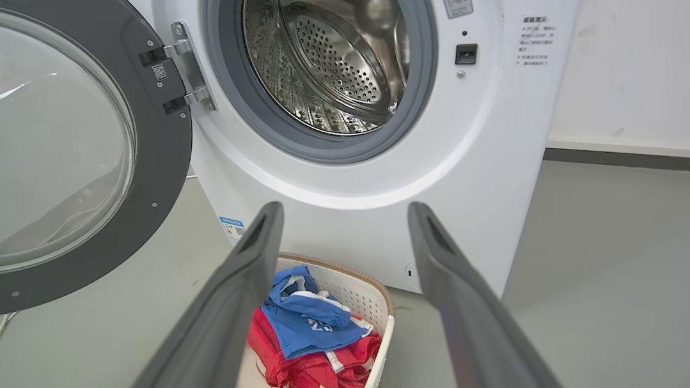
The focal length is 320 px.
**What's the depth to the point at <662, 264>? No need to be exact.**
It's about 0.64 meters away.

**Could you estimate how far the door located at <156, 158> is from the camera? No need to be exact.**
The camera is 0.48 meters from the door located at <156, 158>.

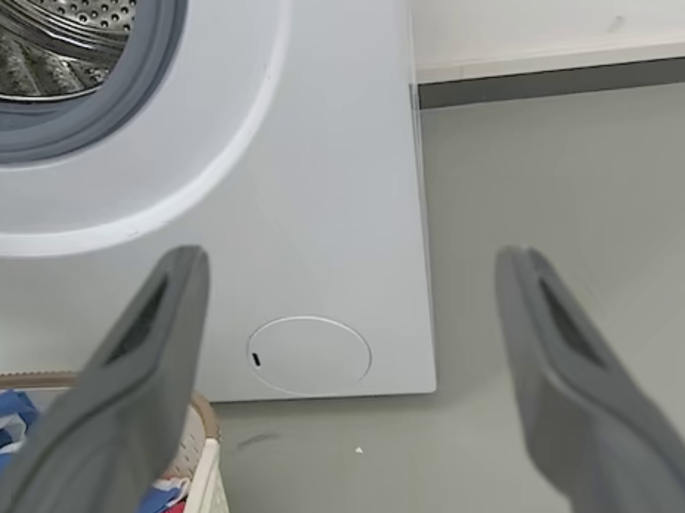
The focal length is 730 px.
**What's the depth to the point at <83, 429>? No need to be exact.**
It's about 0.08 meters away.

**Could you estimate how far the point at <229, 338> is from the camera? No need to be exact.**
The camera is 0.65 meters from the point at <229, 338>.

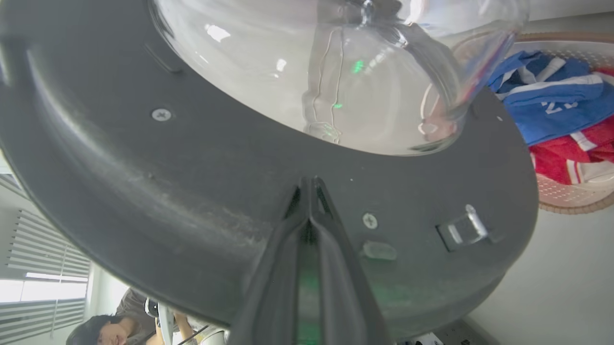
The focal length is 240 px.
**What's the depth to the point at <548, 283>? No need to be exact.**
It's about 0.43 meters away.

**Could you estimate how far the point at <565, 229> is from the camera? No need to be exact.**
The camera is 0.41 meters from the point at <565, 229>.

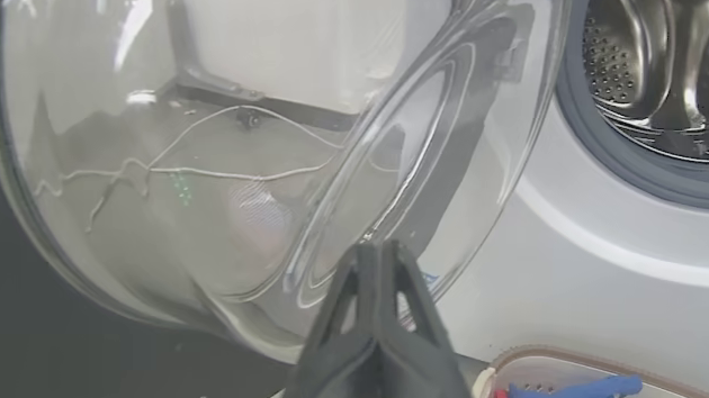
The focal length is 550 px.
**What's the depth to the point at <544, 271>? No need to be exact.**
It's about 0.59 meters away.

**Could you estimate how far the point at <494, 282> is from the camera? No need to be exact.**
The camera is 0.63 meters from the point at <494, 282>.

